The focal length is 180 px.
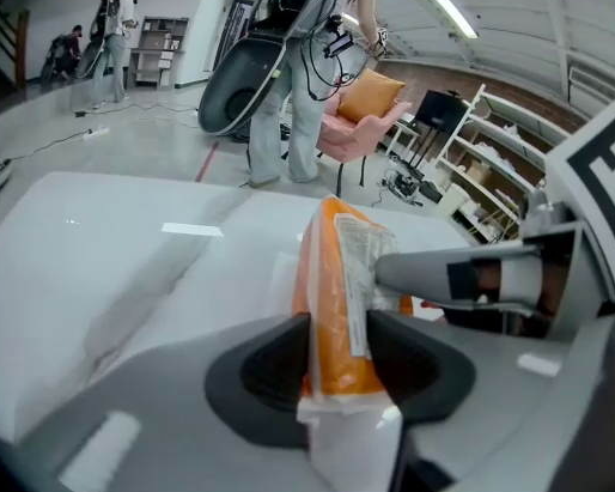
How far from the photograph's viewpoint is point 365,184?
5.326ft

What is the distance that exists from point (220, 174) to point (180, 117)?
3.843ft

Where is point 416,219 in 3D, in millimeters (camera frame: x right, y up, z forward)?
(284, 64, 415)

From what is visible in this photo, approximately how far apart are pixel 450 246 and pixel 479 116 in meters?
3.563

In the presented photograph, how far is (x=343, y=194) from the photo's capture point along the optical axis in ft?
4.333

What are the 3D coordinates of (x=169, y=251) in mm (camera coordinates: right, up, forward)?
(-143, -9, 170)

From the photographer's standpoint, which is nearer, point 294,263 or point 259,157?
point 294,263

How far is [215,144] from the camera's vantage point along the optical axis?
122.6 centimetres

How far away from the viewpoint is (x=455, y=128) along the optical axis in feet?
6.542

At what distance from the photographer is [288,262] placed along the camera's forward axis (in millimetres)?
212

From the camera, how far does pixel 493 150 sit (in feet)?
4.763

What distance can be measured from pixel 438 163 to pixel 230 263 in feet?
11.749

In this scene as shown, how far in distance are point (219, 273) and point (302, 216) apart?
0.147m

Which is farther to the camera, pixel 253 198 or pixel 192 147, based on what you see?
pixel 192 147

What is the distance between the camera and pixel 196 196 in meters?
0.231

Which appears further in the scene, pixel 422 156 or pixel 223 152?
pixel 422 156

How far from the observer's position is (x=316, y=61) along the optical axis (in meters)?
0.566
